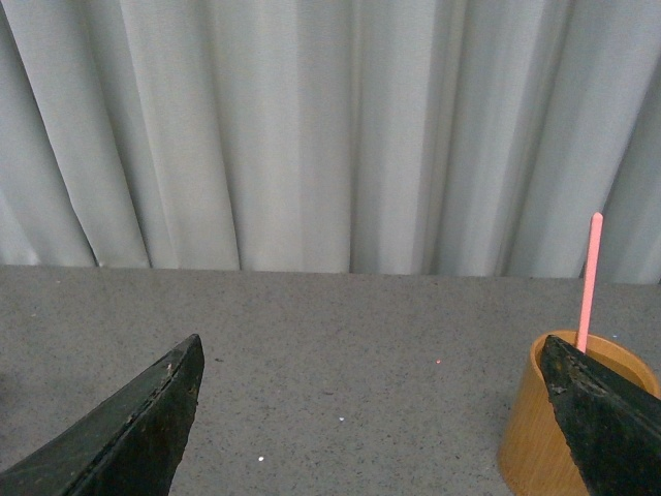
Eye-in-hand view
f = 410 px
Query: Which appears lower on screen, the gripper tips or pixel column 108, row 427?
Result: pixel column 108, row 427
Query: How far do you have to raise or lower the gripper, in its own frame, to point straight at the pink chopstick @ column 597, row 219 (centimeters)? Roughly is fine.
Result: down: 7
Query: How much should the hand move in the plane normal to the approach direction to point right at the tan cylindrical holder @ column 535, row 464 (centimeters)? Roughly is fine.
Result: right: 15, down: 23
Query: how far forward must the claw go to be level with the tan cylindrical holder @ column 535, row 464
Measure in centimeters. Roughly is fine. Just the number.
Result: 11
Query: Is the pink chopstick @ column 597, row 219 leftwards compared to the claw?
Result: no
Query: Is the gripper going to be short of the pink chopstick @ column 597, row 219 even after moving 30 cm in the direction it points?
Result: no
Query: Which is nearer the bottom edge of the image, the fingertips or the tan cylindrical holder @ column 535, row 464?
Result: the tan cylindrical holder @ column 535, row 464
